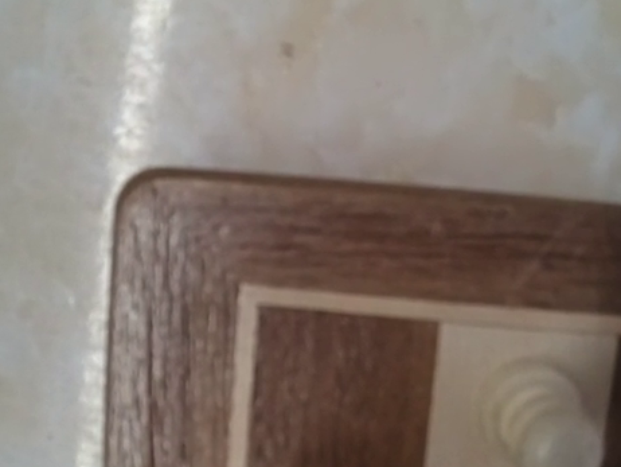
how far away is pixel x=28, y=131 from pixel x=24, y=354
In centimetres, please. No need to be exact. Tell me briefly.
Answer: About 5 centimeters, straight-line.
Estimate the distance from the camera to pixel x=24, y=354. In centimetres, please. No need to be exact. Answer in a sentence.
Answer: That's 14 centimeters.
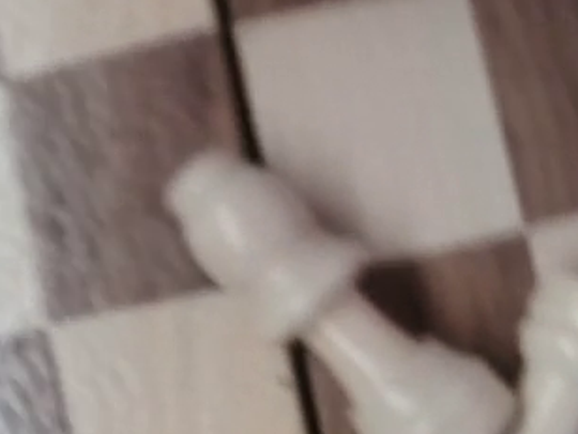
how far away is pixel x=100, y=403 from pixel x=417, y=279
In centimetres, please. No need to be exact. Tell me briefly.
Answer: About 4 centimeters, straight-line.
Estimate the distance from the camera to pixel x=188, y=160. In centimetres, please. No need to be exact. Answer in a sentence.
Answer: That's 11 centimeters.
